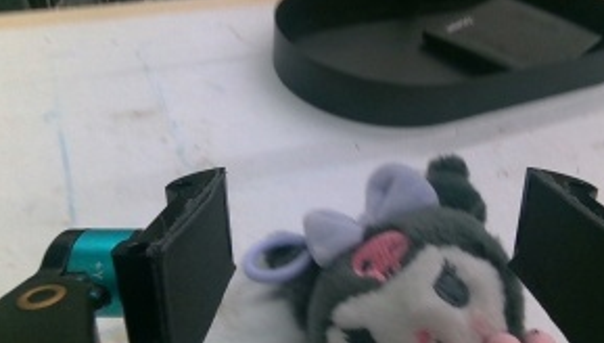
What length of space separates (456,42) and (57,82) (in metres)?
0.27

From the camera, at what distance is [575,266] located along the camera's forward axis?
0.270 feet

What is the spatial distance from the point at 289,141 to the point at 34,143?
0.13 metres

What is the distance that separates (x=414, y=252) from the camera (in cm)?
13.1

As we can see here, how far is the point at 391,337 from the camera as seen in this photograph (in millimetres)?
121

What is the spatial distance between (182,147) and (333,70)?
0.09m

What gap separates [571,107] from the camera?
29.8 centimetres

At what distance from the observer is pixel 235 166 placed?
236mm

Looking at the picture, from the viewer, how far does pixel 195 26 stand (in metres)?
0.35

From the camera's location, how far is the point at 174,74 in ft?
0.98

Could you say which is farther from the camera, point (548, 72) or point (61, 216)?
point (548, 72)

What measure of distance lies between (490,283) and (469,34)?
0.890 feet

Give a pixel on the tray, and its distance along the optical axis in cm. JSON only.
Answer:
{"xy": [383, 101], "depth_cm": 25.8}

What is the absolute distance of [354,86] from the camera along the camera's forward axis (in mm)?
255

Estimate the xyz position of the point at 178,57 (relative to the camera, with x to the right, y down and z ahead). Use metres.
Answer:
(-0.083, -0.077, 0.317)

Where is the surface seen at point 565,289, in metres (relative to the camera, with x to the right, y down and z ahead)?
(0.053, 0.024, 0.085)

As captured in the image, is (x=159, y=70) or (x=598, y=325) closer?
(x=598, y=325)
